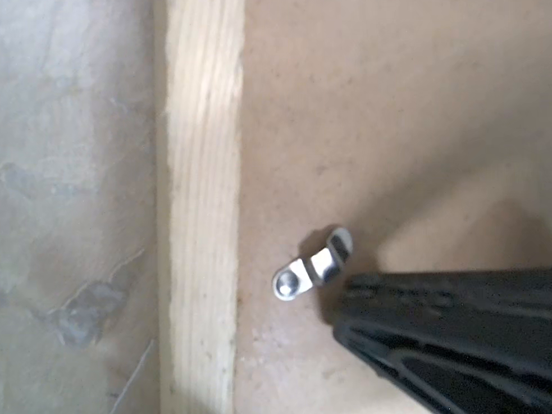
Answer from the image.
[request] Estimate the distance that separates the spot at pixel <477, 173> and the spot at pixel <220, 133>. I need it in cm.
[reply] About 8.0 cm apart.
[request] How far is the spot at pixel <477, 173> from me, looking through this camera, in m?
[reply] Somewhere near 0.119 m.
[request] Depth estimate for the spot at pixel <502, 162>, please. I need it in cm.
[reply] I'd say 12.2 cm.
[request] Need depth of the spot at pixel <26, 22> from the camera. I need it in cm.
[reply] It's about 7.2 cm away.
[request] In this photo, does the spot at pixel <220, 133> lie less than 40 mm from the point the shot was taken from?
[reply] no
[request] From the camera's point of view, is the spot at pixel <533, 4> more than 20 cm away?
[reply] no
